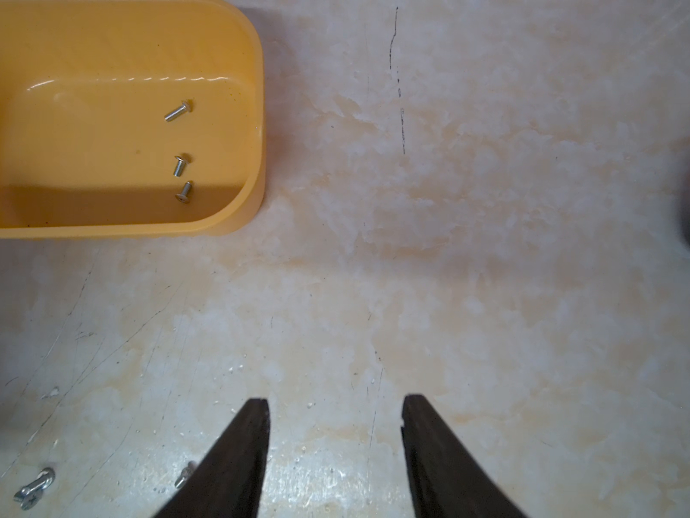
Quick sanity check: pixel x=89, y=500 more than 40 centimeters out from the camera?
No
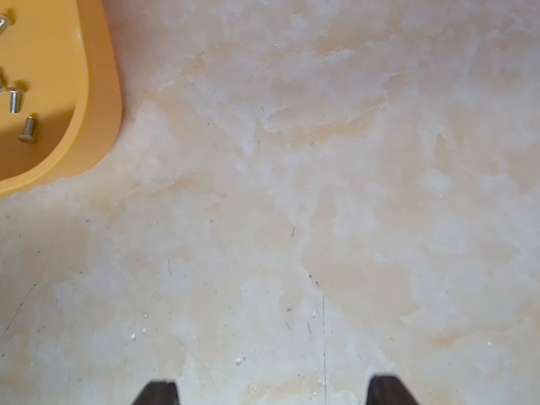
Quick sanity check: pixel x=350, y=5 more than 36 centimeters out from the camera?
No
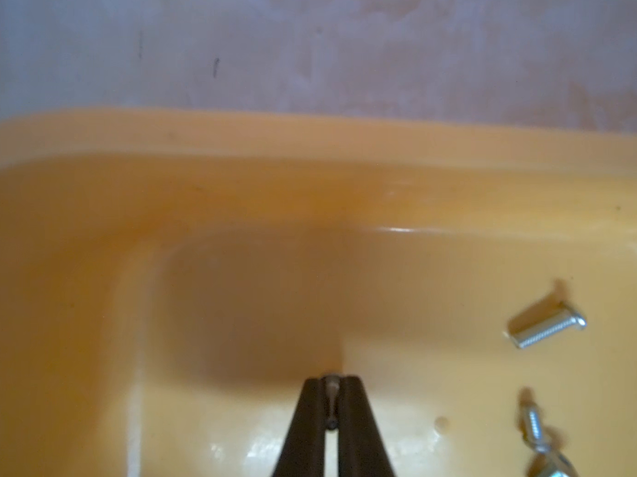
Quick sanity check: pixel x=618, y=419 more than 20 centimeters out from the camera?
No
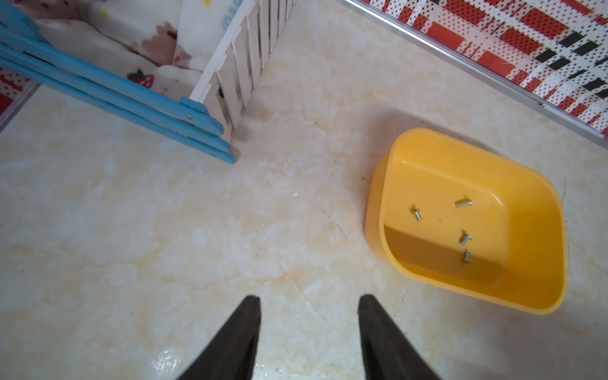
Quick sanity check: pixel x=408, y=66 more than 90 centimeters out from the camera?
No
